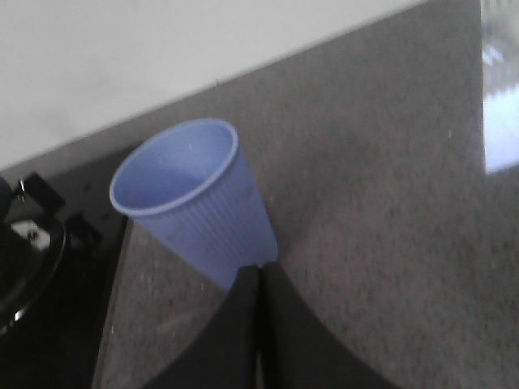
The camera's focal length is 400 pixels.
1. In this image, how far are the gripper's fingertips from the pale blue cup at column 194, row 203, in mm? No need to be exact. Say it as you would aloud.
ninety-four millimetres
